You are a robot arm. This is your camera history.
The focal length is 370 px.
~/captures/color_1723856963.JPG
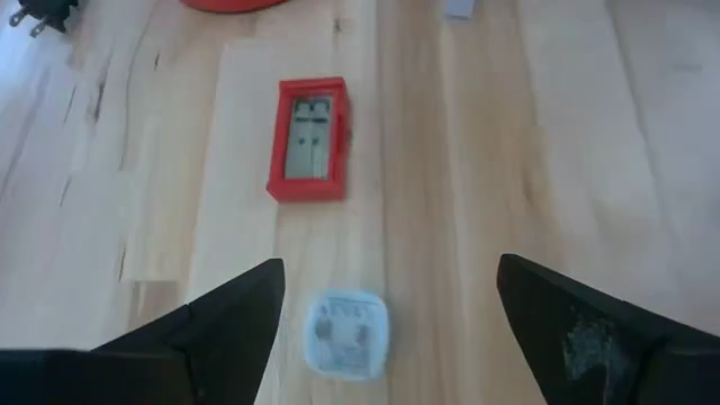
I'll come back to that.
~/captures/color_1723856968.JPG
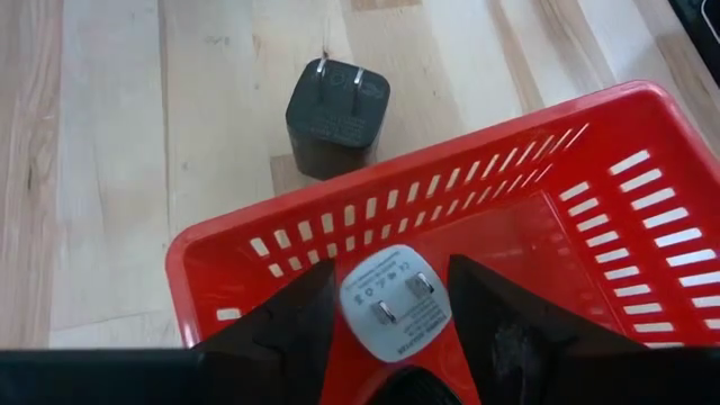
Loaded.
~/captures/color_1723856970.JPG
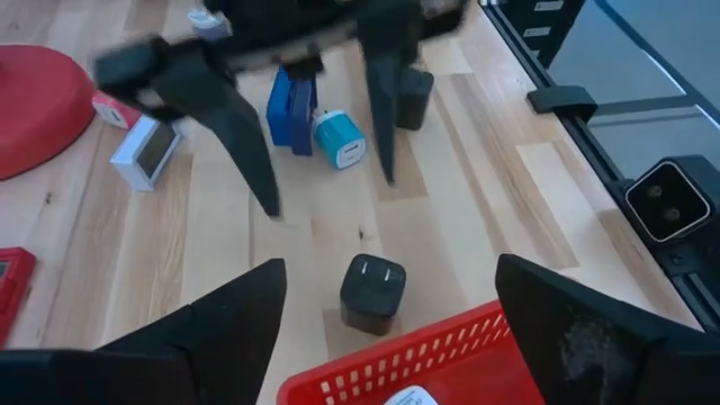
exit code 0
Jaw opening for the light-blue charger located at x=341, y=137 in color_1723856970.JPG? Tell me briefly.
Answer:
Best guess: 33 millimetres.
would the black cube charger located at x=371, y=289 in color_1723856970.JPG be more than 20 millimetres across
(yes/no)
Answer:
Yes.
